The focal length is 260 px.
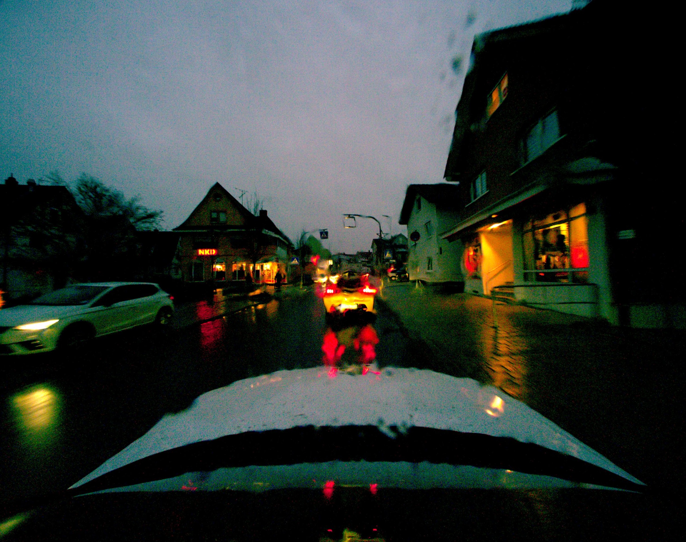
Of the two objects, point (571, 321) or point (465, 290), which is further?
point (465, 290)

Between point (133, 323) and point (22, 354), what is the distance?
200 centimetres

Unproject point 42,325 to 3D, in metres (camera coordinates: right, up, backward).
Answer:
(-5.95, -1.07, -4.99)

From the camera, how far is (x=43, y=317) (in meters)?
5.07

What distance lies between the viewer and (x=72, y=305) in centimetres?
553

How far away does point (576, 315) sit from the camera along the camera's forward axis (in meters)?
6.62

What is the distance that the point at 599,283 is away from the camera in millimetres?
6071

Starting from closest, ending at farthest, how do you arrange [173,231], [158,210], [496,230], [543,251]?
[543,251]
[496,230]
[158,210]
[173,231]

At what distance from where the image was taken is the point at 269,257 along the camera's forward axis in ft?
106

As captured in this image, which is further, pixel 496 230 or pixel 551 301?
pixel 496 230

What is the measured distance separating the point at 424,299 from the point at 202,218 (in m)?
30.2

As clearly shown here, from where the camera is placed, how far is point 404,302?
469 inches

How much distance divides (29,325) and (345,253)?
7103mm

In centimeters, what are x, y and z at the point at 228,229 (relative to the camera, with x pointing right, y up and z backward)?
(-1470, 483, -3158)

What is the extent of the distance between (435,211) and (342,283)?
43.7 feet

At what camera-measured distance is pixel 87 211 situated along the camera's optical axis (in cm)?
1317

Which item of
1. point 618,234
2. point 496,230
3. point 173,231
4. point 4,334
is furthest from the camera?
point 173,231

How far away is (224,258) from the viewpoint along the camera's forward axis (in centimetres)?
3196

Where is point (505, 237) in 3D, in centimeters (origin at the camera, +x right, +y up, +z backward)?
(692, 139, -1125)

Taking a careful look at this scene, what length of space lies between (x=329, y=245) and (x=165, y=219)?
37.0 metres

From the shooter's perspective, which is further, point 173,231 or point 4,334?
point 173,231

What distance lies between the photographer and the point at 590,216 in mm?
6259

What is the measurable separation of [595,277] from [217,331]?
9.81 metres
